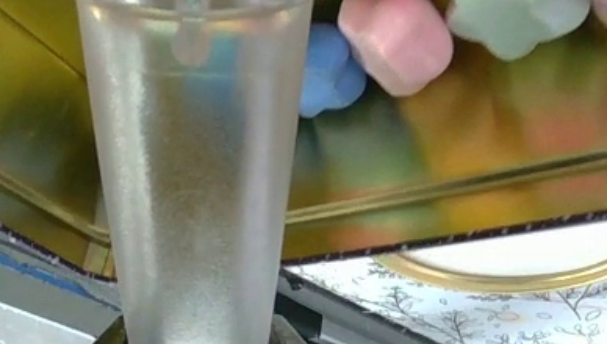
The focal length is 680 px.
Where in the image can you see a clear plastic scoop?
(193,208)

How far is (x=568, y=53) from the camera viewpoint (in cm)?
13.1

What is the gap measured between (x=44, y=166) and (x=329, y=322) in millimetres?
225

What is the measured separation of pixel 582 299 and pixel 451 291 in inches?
1.85

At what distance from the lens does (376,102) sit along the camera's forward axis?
0.151m

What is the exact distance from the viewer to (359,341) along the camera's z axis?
36.4 cm

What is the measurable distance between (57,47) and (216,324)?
96 millimetres

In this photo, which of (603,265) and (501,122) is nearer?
(501,122)

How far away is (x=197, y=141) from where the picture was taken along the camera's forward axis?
0.252ft

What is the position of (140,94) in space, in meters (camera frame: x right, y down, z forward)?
(-0.018, -0.008, 0.072)

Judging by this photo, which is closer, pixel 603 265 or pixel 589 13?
pixel 589 13

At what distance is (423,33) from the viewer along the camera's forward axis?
132 mm

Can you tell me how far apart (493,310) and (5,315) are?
0.859 ft

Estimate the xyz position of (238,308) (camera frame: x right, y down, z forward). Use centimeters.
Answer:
(-1.0, 2.0, 9.7)

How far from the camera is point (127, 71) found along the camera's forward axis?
0.232 feet

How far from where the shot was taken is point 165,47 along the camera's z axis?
6.9cm

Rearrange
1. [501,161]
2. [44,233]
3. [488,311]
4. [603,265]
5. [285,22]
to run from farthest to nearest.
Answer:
[488,311], [603,265], [44,233], [501,161], [285,22]

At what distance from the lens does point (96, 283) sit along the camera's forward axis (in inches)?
12.01
